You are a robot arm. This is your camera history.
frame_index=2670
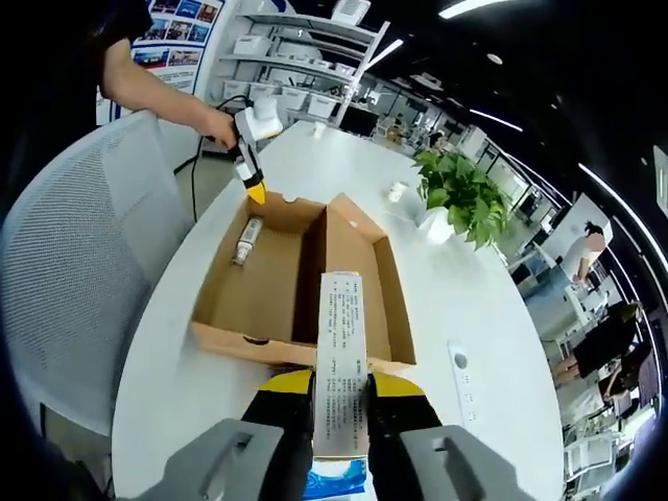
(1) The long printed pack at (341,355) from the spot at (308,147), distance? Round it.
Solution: About 1.02 meters.
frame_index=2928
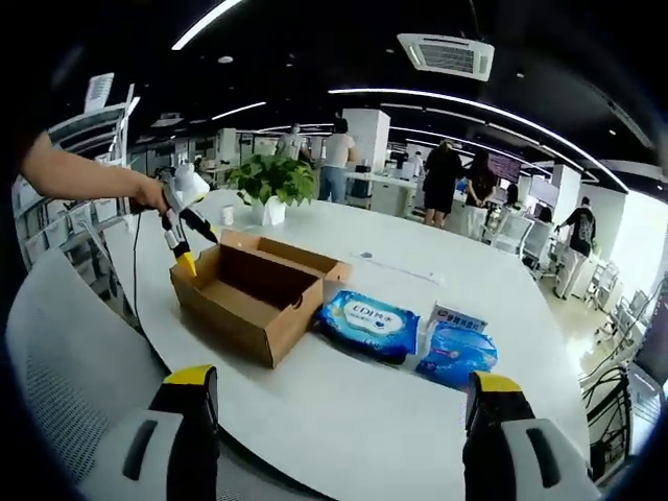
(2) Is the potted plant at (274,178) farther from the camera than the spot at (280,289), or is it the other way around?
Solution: The potted plant at (274,178).
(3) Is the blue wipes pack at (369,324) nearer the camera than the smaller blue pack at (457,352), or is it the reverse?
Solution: The smaller blue pack.
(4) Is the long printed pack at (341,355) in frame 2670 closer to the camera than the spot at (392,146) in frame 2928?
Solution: Yes.
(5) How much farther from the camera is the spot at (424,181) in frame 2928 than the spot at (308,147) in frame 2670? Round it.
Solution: 1.81 meters.
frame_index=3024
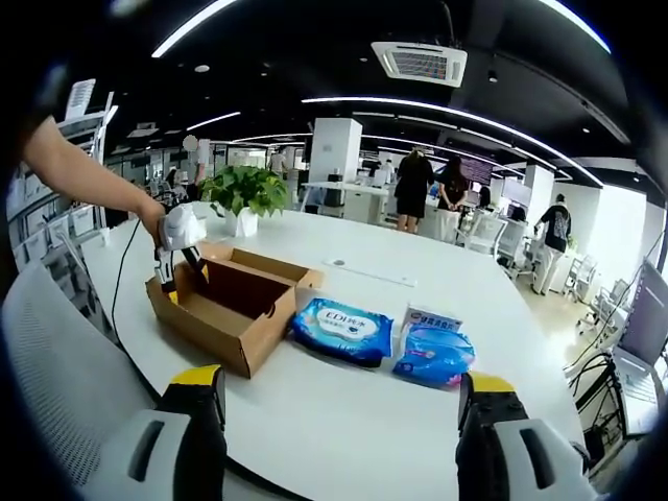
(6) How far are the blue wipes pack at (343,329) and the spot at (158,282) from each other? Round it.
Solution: About 0.38 meters.
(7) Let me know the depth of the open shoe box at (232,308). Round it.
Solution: About 0.43 meters.
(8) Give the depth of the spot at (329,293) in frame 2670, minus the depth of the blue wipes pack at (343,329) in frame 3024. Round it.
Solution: -0.24 meters.
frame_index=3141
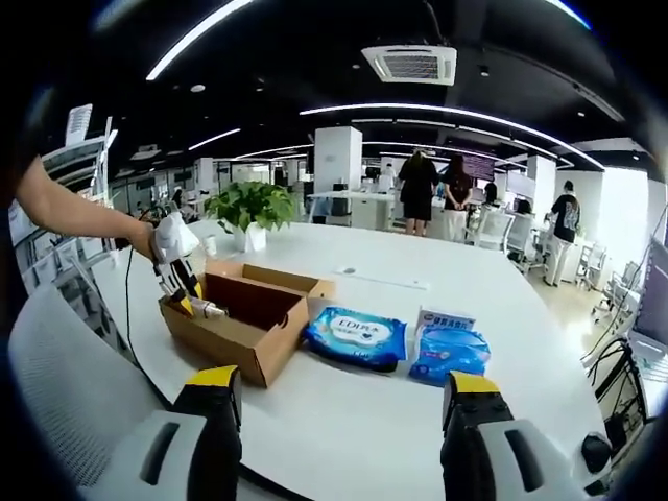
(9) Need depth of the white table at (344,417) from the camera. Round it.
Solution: About 0.26 meters.
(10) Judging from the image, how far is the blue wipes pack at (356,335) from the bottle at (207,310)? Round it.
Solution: About 0.29 meters.
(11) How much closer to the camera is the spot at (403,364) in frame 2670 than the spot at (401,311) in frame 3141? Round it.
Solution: 0.23 meters.
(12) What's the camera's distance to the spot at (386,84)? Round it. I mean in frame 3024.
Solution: About 2.95 meters.
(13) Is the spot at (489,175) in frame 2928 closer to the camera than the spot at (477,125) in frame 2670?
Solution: Yes.
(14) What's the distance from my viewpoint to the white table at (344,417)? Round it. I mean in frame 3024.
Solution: About 0.25 meters.
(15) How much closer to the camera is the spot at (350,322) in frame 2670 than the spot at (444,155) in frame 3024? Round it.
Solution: 5.09 meters.
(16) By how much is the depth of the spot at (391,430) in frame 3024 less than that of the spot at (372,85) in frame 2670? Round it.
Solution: 4.43 meters.
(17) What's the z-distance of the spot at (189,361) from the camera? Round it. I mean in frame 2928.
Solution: About 0.28 meters.
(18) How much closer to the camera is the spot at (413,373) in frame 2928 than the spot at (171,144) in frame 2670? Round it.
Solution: 1.03 meters.
